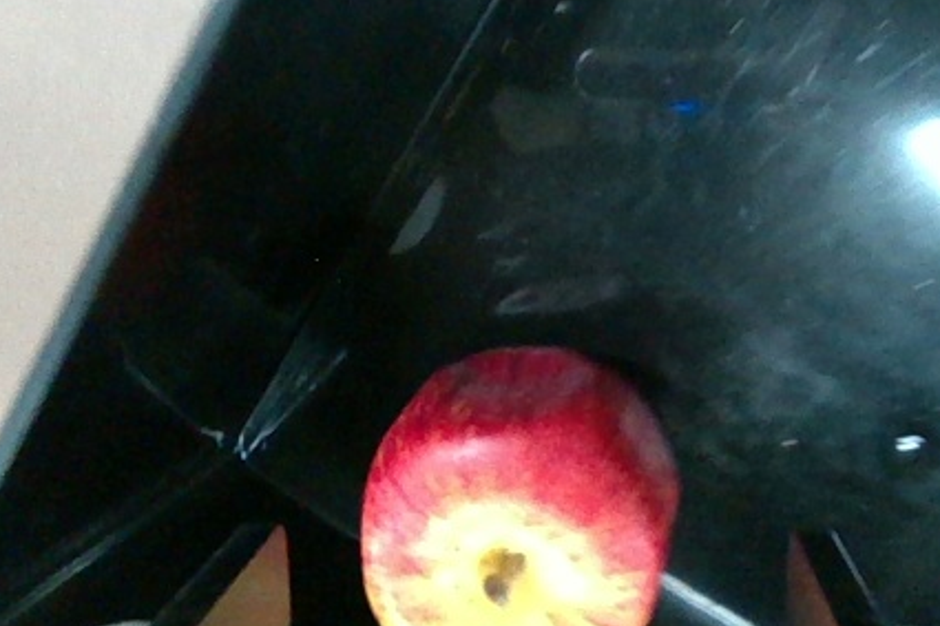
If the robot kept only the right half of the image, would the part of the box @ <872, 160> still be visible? yes
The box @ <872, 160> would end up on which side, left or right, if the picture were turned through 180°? left
